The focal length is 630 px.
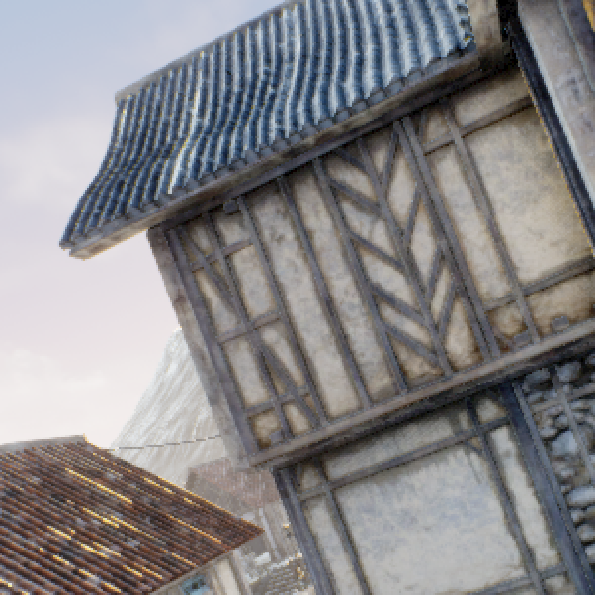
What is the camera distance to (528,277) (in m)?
6.34

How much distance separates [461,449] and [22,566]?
5.85 m

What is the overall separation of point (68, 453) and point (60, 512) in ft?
8.22

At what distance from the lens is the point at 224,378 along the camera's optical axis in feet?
24.5

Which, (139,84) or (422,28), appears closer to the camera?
(422,28)

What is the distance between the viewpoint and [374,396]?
6.82 meters

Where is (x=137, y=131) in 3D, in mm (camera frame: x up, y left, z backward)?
(2117, 1993, -9599)

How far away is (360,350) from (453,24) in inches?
145

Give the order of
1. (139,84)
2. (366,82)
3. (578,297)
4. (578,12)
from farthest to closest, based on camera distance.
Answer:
1. (139,84)
2. (366,82)
3. (578,297)
4. (578,12)

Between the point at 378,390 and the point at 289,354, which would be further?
the point at 289,354

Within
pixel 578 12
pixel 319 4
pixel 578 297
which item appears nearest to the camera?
pixel 578 12

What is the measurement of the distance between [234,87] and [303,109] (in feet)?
7.39

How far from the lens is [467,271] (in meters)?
6.56

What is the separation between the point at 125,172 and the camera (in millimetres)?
8510

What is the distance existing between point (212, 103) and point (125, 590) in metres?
6.48

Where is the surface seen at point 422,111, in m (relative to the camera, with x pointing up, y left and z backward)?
(1.94, -1.38, -7.00)

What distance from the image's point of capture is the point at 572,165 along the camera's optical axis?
5.78 m

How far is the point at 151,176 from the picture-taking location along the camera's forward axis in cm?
792

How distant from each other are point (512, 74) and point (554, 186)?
1.25 meters

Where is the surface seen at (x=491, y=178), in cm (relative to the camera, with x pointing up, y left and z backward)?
(123, -205, -663)

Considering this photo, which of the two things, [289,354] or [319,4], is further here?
[319,4]

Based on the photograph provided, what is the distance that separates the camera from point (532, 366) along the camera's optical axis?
6704mm

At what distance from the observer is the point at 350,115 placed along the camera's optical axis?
677 cm
